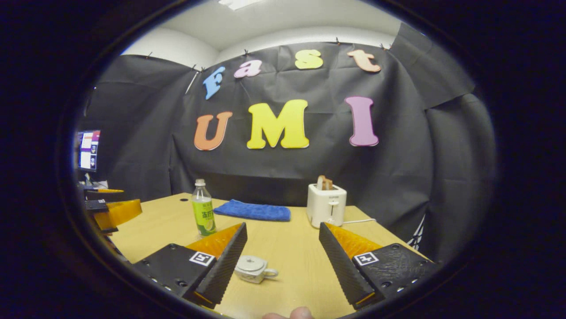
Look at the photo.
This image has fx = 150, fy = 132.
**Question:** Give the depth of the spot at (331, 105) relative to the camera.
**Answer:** approx. 26.7 inches

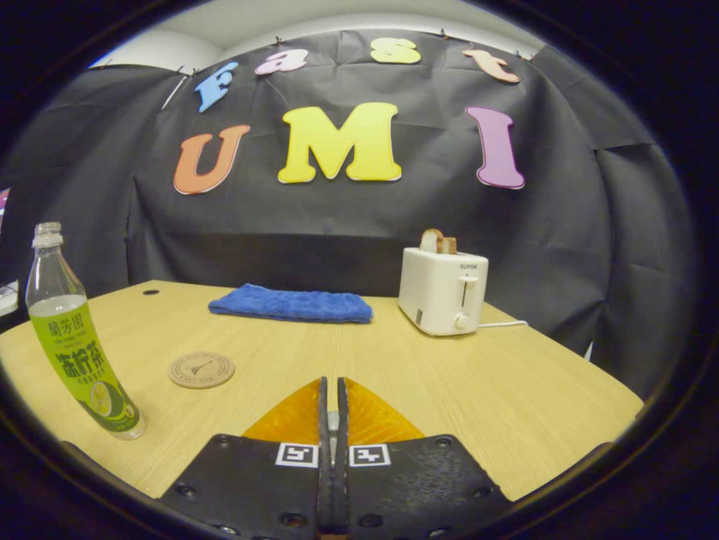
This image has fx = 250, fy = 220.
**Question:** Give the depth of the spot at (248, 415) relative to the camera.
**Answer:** approx. 7.0 inches

